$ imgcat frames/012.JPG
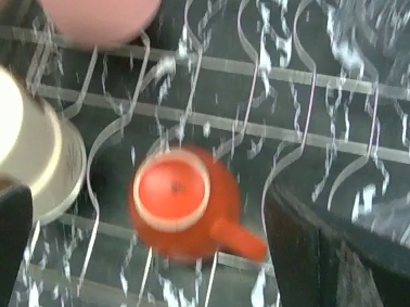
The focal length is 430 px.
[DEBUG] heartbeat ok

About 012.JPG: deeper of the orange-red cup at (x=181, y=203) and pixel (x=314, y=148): pixel (x=314, y=148)
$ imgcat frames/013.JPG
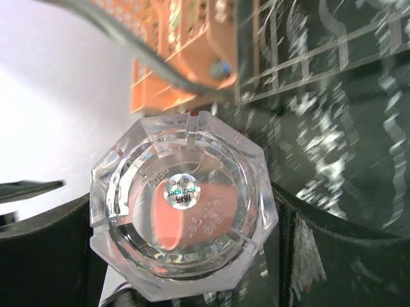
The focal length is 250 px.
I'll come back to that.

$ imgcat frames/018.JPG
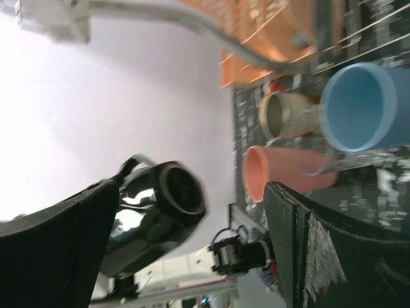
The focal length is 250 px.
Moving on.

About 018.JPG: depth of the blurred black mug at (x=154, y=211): 180 millimetres
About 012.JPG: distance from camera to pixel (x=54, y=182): 241 millimetres
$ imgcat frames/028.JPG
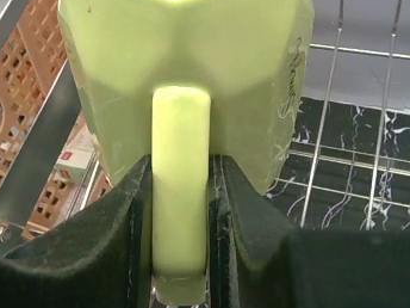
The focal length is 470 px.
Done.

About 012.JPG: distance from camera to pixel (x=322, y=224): 105 millimetres
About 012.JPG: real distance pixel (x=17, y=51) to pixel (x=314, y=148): 260 millimetres
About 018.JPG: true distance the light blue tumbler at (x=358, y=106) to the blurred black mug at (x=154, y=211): 232 millimetres
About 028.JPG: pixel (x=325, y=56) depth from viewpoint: 572 millimetres
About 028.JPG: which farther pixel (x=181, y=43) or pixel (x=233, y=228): pixel (x=181, y=43)
